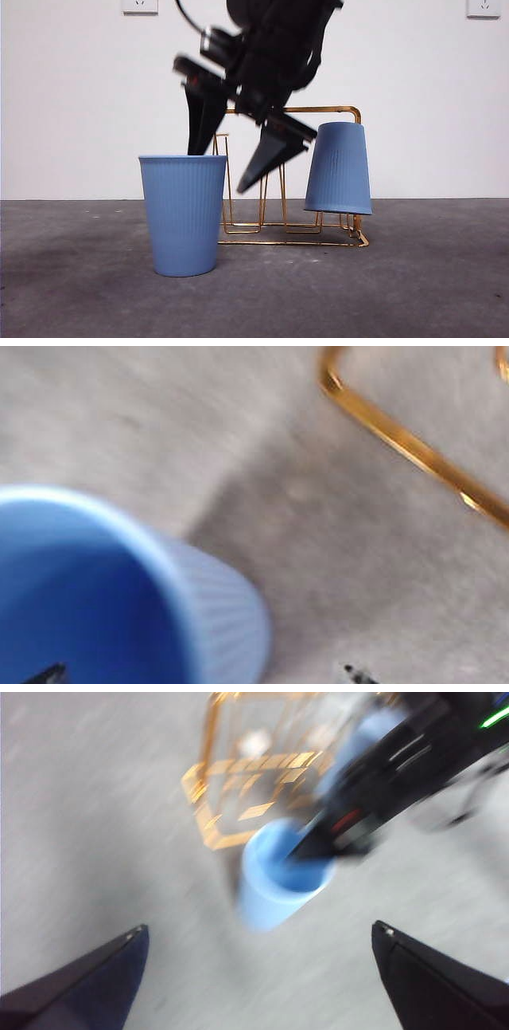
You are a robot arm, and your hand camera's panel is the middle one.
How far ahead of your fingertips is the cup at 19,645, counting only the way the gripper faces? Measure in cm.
3.8
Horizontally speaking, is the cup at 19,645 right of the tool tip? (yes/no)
No
